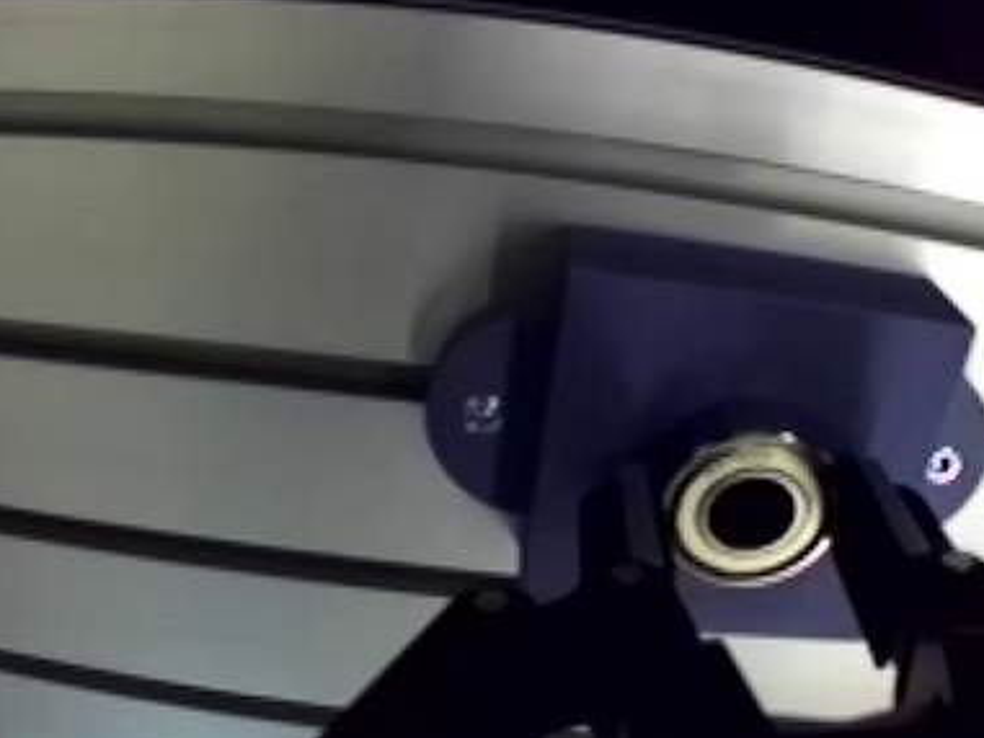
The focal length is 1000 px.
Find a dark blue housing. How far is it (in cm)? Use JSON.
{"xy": [752, 347], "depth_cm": 17.0}
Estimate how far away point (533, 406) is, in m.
0.18
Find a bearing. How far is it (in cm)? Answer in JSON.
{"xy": [758, 507], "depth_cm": 17.8}
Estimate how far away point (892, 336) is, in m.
0.17
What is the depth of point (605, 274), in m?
0.17
